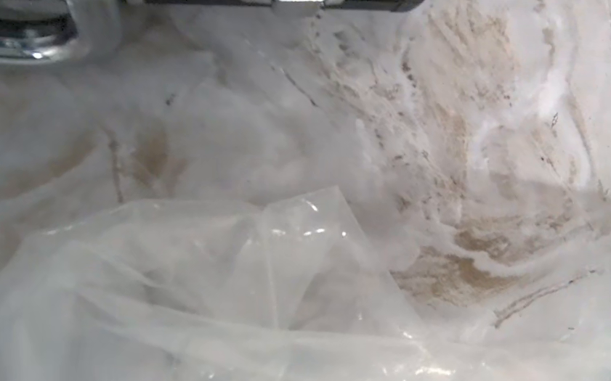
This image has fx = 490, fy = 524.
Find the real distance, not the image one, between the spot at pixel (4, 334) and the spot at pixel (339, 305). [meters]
approx. 0.083 m
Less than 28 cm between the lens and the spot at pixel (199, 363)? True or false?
true
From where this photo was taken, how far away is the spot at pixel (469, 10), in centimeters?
approx. 18.3 cm
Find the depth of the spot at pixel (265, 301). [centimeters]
approx. 15.1 cm
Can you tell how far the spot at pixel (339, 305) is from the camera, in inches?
approx. 6.1 in
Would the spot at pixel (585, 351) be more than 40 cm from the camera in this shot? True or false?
false
